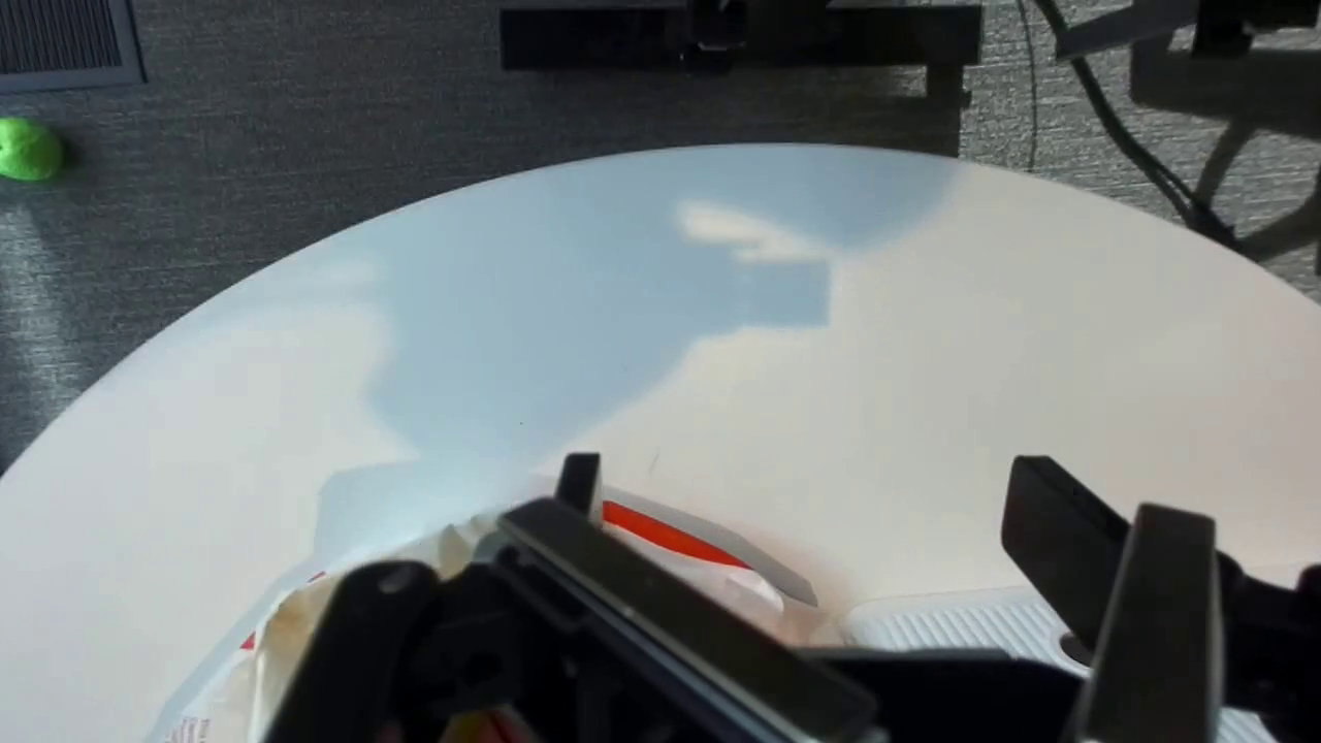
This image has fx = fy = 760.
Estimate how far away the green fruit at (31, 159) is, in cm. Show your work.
Actual span ~ 7.9 cm
Edges: (31, 122), (31, 181)
Span in the image = 181 - 122 = 59 px
Distance = focal length * actual span / span in the image = 760 * 7.9 / 59 = 101.8 cm
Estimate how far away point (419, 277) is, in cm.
34.6
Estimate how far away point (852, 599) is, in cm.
38.8
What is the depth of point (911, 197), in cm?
34.2
